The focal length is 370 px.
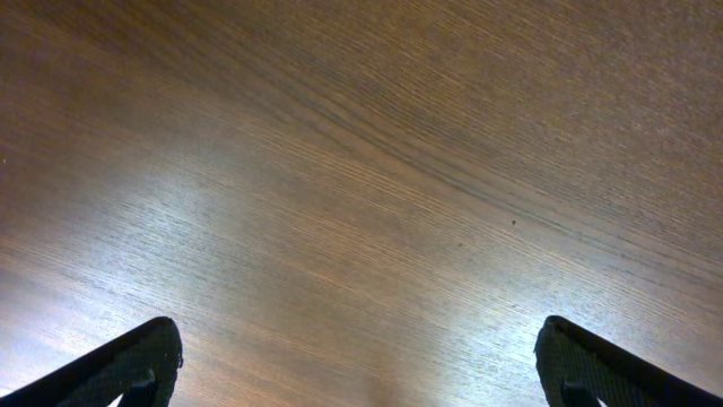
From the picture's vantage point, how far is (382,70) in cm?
21.9

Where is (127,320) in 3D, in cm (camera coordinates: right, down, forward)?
(-20.6, 10.1, 31.7)

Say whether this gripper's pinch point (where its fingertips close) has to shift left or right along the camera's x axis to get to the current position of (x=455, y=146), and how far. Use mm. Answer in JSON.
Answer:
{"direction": "right", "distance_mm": 60}

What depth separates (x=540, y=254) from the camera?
10.06 inches

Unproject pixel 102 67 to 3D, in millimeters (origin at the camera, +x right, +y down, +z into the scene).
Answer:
(-168, -89, 235)

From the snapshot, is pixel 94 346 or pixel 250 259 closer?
pixel 250 259

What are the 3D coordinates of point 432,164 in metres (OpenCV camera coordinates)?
(0.045, -0.026, 0.238)

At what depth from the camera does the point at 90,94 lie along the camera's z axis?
0.794ft

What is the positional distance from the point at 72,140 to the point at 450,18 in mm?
266

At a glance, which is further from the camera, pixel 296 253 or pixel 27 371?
pixel 27 371

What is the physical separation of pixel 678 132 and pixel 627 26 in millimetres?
72

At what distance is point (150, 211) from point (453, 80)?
23.3 centimetres

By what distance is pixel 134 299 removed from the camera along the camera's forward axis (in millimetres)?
306

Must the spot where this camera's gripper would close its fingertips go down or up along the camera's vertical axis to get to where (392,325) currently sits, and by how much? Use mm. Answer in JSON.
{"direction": "down", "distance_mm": 62}

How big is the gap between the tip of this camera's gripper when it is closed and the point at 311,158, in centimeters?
16.6

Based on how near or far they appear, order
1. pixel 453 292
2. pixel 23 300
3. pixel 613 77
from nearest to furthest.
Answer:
pixel 613 77
pixel 453 292
pixel 23 300

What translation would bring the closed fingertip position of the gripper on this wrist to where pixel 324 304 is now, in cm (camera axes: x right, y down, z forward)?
(-2.9, 4.5, 19.4)

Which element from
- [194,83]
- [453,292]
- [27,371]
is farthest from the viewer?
[27,371]

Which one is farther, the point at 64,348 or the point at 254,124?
the point at 64,348

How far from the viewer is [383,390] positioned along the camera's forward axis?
0.319 meters

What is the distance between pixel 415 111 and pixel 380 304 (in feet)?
0.486

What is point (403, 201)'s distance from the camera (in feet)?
0.820

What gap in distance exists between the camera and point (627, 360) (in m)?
0.068

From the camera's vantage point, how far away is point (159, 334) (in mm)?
86

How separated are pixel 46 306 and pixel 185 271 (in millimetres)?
146

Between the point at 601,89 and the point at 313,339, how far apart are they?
0.887 ft

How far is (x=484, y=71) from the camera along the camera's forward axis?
21.4 centimetres
